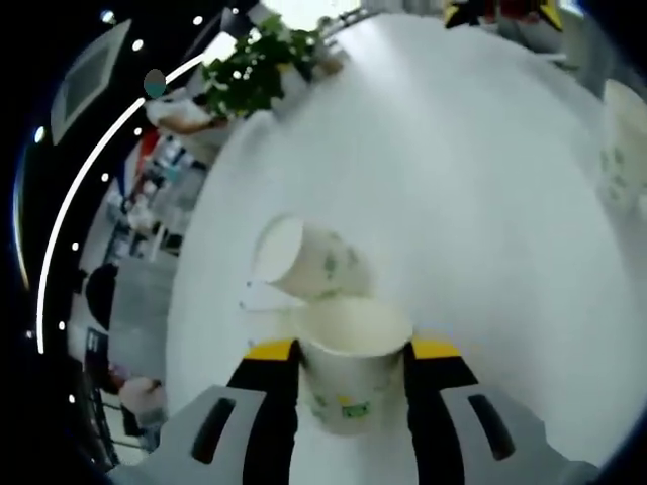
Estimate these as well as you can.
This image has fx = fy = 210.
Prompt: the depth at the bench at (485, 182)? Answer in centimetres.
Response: 15.7 centimetres

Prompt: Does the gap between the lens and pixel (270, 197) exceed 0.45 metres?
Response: no

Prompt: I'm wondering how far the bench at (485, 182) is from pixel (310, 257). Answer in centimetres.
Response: 16.2 centimetres

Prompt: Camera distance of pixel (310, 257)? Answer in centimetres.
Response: 13.4 centimetres

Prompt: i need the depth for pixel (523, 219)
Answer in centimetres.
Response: 12.8 centimetres

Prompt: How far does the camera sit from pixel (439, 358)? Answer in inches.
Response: 3.2 inches

